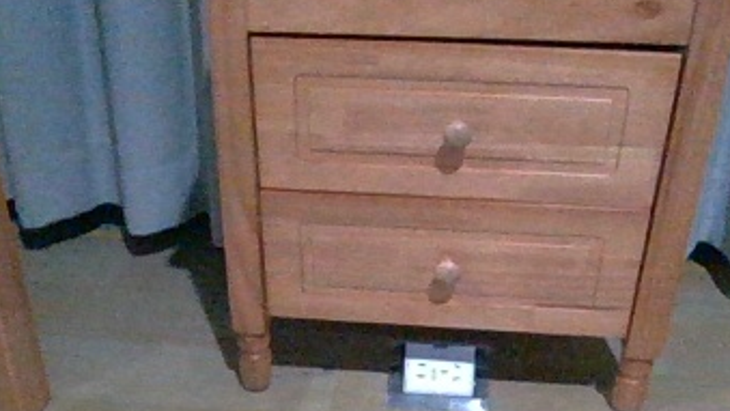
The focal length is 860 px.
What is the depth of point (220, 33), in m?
0.755
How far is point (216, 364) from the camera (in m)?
1.016
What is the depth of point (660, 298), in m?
0.839
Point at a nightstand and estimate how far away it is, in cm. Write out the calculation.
Pixel: (470, 89)
Opposite edges: (219, 125), (707, 156)
Apparent size = √((707 - 219)² + (156 - 125)²) = 489 px
True size ≈ 44.2 cm
Distance from the camera = focal length · true size / apparent size = 860 · 44.2 / 489 = 77.7 cm
